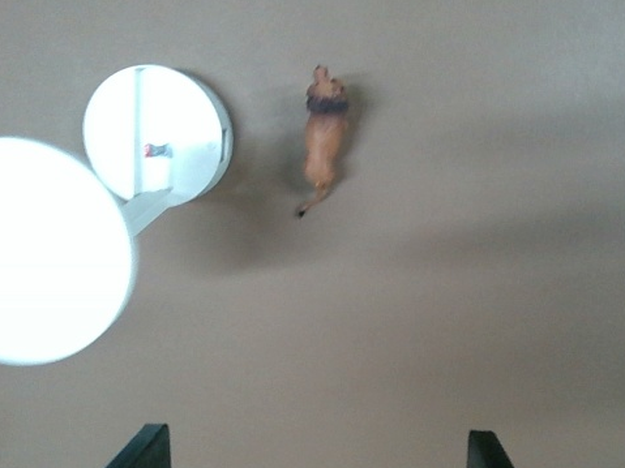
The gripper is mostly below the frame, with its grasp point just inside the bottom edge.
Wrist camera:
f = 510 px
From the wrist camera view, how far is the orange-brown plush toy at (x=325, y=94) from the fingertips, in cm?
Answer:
28.2 centimetres.
